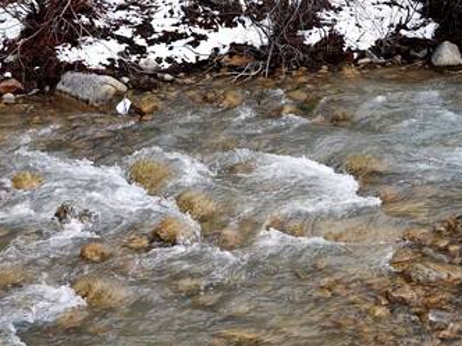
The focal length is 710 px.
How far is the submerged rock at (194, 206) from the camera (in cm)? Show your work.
Edges: (179, 194), (214, 216)
Physical size ≈ 33.9 cm
Apparent size = √((214 - 179)² + (216 - 194)²) = 41 px
Depth = focal length × physical size / apparent size = 710 × 33.9 / 41 = 587.0 cm
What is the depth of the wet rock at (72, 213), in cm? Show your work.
Edges: (53, 215), (96, 214)
Physical size ≈ 34.4 cm
Apparent size = √((96 - 53)² + (215 - 214)²) = 43 px
Depth = focal length × physical size / apparent size = 710 × 34.4 / 43 = 568.0 cm
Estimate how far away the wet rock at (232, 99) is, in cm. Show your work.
Edges: (221, 98), (244, 98)
Physical size ≈ 25.6 cm
Apparent size = 244 - 221 = 23 px
Depth = focal length × physical size / apparent size = 710 × 25.6 / 23 = 790.3 cm
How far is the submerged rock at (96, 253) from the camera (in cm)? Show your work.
Edges: (80, 250), (112, 253)
Physical size ≈ 23.3 cm
Apparent size = √((112 - 80)² + (253 - 250)²) = 32 px
Depth = focal length × physical size / apparent size = 710 × 23.3 / 32 = 517.0 cm
